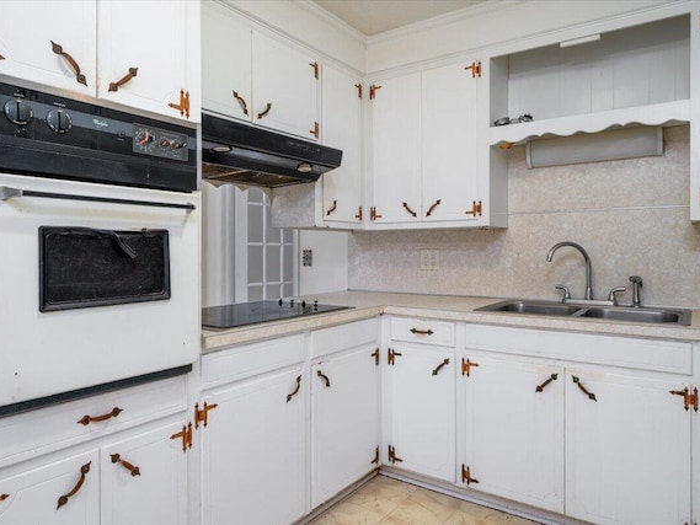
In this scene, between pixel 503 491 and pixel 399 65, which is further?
pixel 399 65

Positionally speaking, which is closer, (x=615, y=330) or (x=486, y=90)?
(x=615, y=330)

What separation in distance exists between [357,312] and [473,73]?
143cm

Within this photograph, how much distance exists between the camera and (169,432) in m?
1.57

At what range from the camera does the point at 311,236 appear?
329cm

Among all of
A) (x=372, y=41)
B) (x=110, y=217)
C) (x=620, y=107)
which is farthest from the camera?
(x=372, y=41)

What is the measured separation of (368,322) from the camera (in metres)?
2.54

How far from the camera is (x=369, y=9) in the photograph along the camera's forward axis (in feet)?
8.73

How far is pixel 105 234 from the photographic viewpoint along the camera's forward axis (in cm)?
134

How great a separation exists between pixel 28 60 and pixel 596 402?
88.4 inches

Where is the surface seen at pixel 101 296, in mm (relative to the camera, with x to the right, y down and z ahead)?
(-673, 93, 1344)

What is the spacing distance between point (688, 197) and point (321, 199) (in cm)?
179

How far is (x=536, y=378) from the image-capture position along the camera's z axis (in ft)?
7.15

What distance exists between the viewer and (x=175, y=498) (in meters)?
1.58

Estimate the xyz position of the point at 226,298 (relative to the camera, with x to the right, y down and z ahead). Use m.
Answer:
(-0.78, 0.23, 3.14)

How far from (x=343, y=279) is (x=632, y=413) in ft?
6.36

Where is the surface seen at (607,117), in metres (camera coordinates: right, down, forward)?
(1.20, -0.68, 2.33)

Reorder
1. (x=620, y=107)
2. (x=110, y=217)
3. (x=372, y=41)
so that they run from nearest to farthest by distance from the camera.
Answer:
(x=110, y=217)
(x=620, y=107)
(x=372, y=41)

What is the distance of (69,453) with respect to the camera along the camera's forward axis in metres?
1.32

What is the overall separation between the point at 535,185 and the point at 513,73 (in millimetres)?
656

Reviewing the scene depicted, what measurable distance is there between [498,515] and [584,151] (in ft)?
6.07

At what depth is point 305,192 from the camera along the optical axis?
8.66 feet
